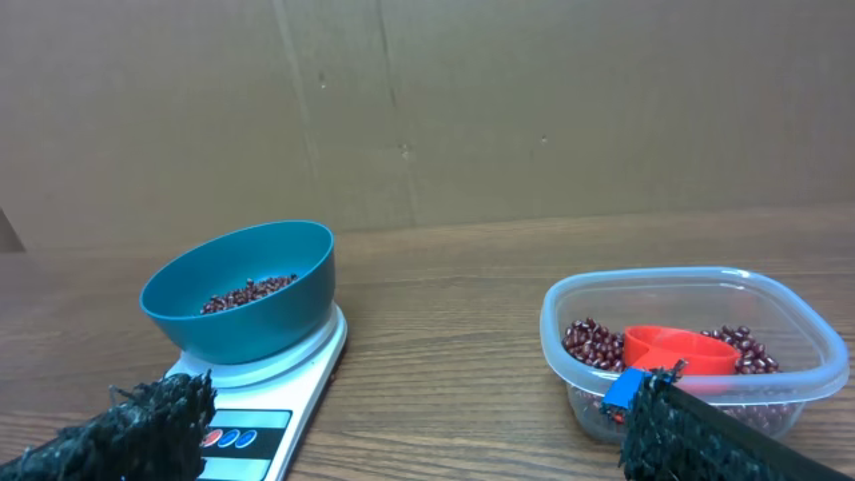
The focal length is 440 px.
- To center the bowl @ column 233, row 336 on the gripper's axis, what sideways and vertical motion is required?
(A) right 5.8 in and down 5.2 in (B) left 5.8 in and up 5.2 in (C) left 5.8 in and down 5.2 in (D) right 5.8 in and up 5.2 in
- C
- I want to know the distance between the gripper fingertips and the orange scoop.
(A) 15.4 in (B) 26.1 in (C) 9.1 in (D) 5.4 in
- C
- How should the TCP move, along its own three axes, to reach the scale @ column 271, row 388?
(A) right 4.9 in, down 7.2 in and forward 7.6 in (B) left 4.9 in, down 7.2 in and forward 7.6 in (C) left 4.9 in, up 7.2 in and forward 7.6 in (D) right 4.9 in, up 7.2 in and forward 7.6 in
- B
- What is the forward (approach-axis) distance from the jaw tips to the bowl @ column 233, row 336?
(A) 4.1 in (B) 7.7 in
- B
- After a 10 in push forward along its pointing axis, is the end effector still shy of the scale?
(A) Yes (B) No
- B
